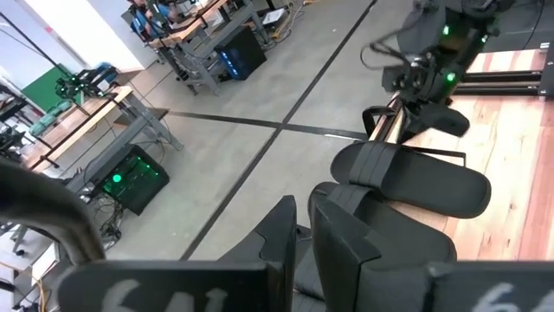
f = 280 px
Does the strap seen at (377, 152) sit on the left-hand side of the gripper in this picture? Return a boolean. False
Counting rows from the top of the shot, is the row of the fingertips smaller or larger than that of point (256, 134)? Larger.
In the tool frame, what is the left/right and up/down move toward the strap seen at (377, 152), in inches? Right by 6.5 in, then down by 4.2 in.
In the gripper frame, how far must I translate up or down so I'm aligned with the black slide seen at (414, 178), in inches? Down by 5.5 in.
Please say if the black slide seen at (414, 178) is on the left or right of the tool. Right.
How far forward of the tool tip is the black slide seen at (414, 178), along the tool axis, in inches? 13.5 in.
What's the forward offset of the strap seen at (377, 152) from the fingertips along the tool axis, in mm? 382 mm.
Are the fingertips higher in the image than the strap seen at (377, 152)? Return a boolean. False.
